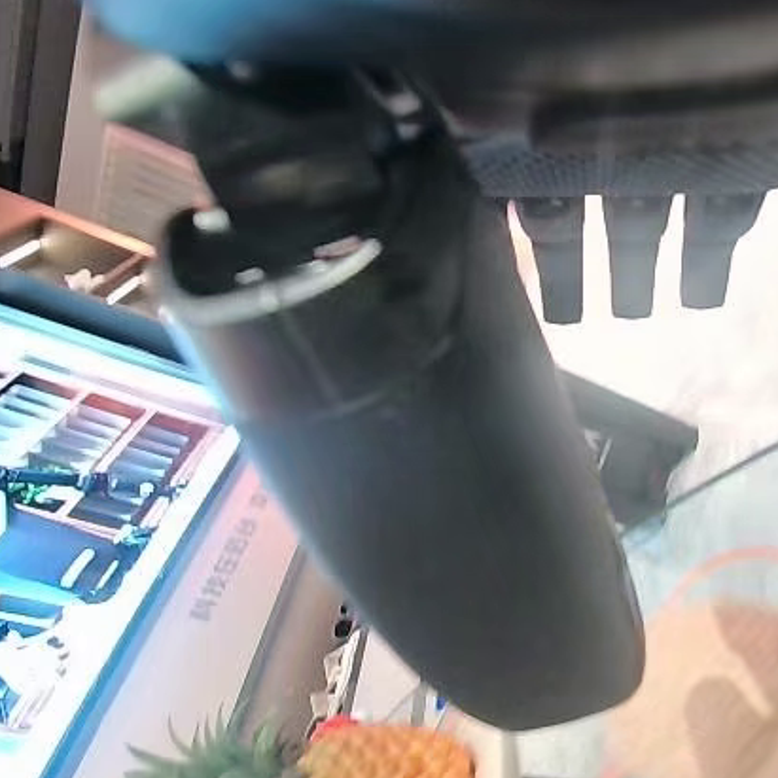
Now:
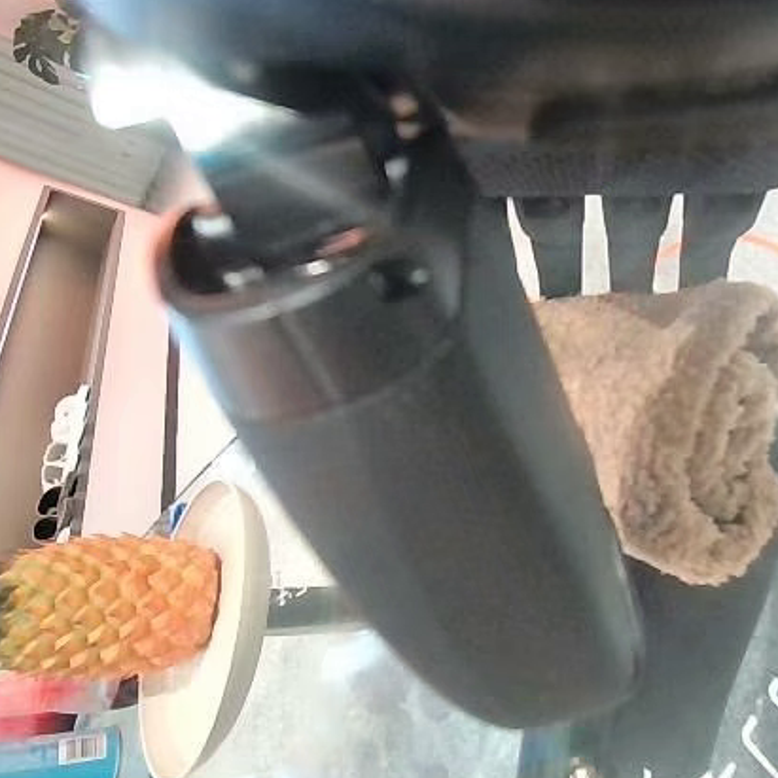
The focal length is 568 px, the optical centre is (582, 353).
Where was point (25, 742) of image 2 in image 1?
out of view
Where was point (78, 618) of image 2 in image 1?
out of view
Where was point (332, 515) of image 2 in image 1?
on the gripper
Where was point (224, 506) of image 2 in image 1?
hidden
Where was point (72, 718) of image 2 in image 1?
out of view
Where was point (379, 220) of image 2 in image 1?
moved
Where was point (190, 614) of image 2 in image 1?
out of view
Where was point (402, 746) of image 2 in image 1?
out of view
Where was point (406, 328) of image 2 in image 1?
on the gripper
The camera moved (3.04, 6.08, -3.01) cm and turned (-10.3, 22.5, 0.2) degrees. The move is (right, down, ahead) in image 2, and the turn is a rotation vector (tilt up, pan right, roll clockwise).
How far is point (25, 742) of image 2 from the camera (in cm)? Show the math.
Same point in image 1: out of view, so can't triangulate
Depth ≈ 45.1 cm
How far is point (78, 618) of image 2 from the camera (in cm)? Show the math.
Same point in image 1: out of view, so can't triangulate
Depth ≈ 35.0 cm
